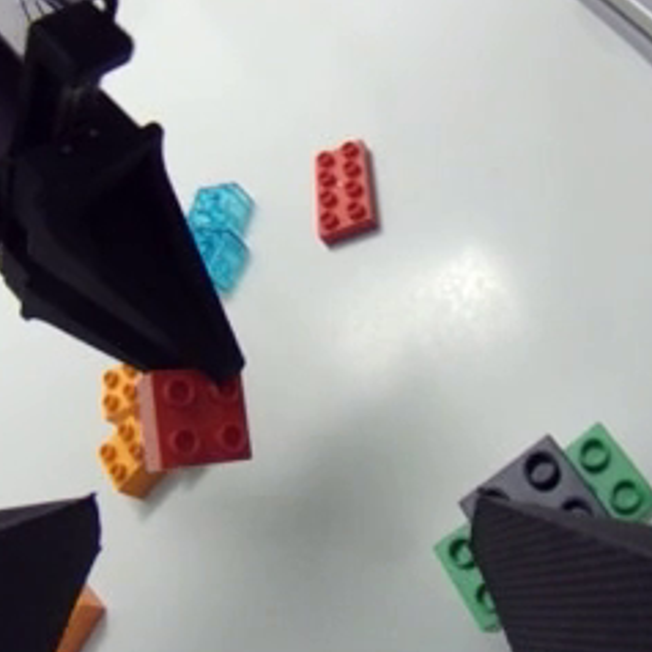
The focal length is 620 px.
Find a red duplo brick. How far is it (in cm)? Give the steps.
Pixel: (190, 409)
Endpoints: (140, 423), (243, 411)
Size in pixels = √((243 - 140)² + (423 - 411)²) = 104 px
Actual size ≈ 3.3 cm
Depth = focal length · actual size / size in pixels = 620 · 3.3 / 104 = 19.7 cm
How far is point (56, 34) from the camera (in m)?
0.130
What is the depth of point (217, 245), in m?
0.357
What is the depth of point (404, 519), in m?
0.245
